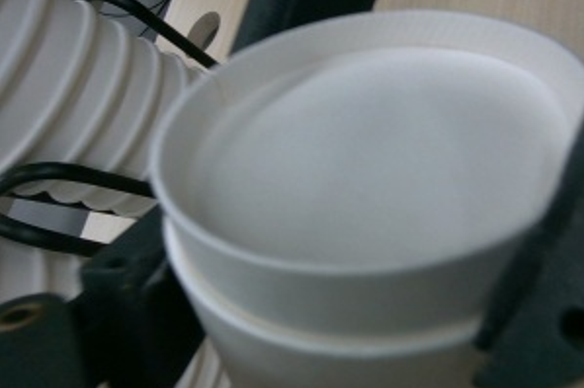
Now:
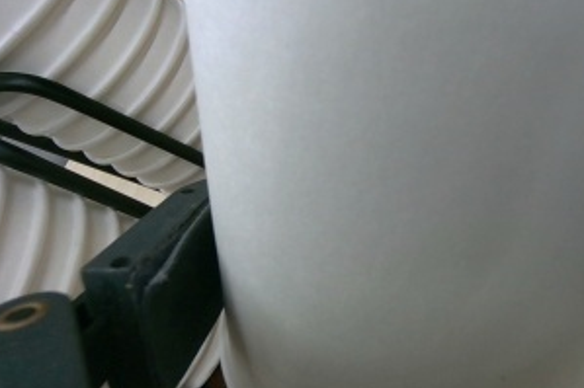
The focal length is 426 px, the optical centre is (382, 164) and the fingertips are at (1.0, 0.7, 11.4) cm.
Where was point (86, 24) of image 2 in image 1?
[97, 108]
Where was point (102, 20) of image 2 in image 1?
[110, 100]
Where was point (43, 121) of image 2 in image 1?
[72, 193]
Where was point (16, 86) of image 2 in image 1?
[43, 175]
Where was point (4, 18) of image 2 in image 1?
[25, 120]
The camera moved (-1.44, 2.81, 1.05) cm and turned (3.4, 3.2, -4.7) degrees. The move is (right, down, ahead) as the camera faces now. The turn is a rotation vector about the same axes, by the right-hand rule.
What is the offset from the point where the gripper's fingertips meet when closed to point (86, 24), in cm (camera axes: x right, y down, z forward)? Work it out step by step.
Same point in image 1: (97, 108)
Lens distortion: small
Without the rotation = (97, 108) rotated by (-3.4, -3.2, 4.7) degrees = (68, 107)
Parallax in y = 107 - 24 = 83 px
Pixels from centre = 107 - 164 = -57 px
Depth = (focal length * move down - pixels from centre * move ahead) / parallax = (426 * 2.81 - (-57) * 1.05) / 83 = (1197.06 - (-59.85)) / 83 = 1256.91 / 83 = 15.1 cm
Right of the camera: about -10.6 cm
Down from the camera: about -5.1 cm
Offset = (right, down, depth) - fingertips = (-10.6, -5.1, 15.1) - (1.0, 0.7, 11.4) = (-11.6, -5.8, 3.7) cm
If I closed now, would that point be between the fingertips? no
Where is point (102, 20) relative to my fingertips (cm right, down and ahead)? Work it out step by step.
Same point in image 1: (110, 100)
Lens distortion: small
Without the rotation = (110, 100) rotated by (-3.4, -3.2, 4.7) degrees = (83, 100)
Parallax in y = 100 - 20 = 80 px
Pixels from centre = 100 - 164 = -64 px
Depth = (focal length * move down - pixels from centre * move ahead) / parallax = (426 * 2.81 - (-64) * 1.05) / 80 = (1197.06 - (-67.2)) / 80 = 1264.26 / 80 = 15.8 cm
Right of the camera: about -10.5 cm
Down from the camera: about -5.5 cm
Offset = (right, down, depth) - fingertips = (-10.5, -5.5, 15.8) - (1.0, 0.7, 11.4) = (-11.5, -6.2, 4.4) cm
If I closed now, would that point be between the fingertips? no
